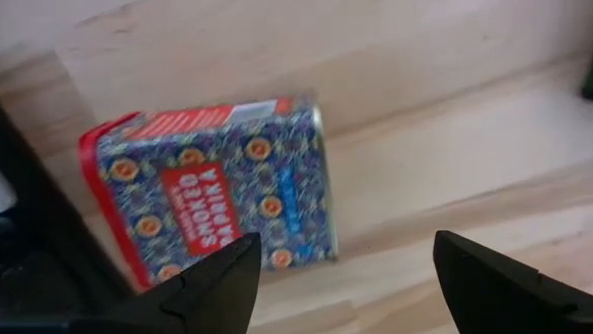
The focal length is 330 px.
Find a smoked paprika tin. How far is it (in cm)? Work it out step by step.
Position in the image: (226, 189)
Edge pixels: (100, 205), (326, 176)
Span in the image = √((326 − 100)² + (205 − 176)²) = 228 px
Physical span ≈ 8.0 cm
Distance from the camera = focal length × physical span / span in the image = 330 × 8.0 / 228 = 11.6 cm
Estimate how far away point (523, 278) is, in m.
0.072
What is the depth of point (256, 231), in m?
0.122
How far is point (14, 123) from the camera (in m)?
0.143
